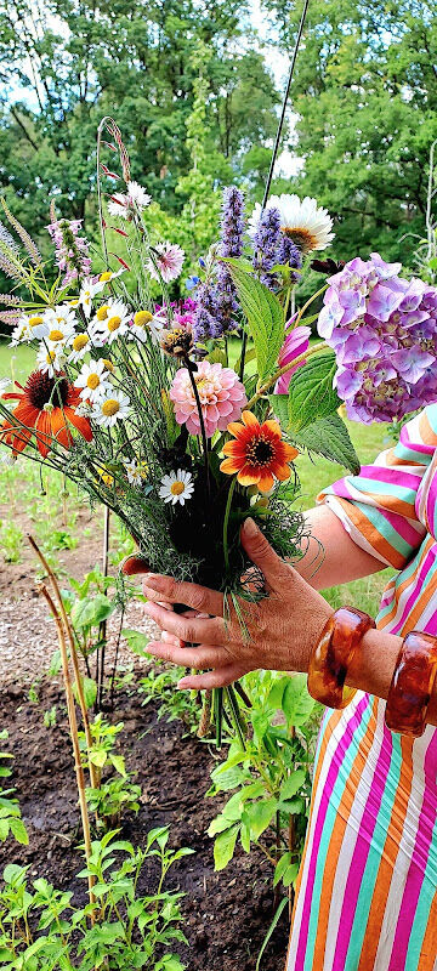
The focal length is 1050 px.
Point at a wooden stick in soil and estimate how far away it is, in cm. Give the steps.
Pixel: (73, 737)
Edge pixels: (44, 584), (92, 921)
Apparent span = sqrt((92 - 44)^2 + (921 - 584)^2) = 340 px
Actual span: about 44.6 cm
Depth = focal length * actual span / apparent span = 1050 * 44.6 / 340 = 137.7 cm
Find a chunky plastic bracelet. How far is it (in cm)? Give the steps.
Pixel: (336, 657)
Edge pixels: (322, 703), (352, 607)
Apparent span = sqrt((352 - 322)^2 + (703 - 607)^2) = 101 px
Actual span: about 7.8 cm
Depth = focal length * actual span / apparent span = 1050 * 7.8 / 101 = 81.1 cm
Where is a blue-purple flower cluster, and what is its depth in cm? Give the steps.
Pixel: (223, 285)
Edge pixels: (210, 338), (238, 189)
Apparent span = sqrt((238 - 210)^2 + (338 - 189)^2) = 152 px
Actual span: about 11.8 cm
Depth = focal length * actual span / apparent span = 1050 * 11.8 / 152 = 81.5 cm
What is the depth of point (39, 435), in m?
0.830
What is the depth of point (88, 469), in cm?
85.4
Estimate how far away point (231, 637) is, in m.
0.892
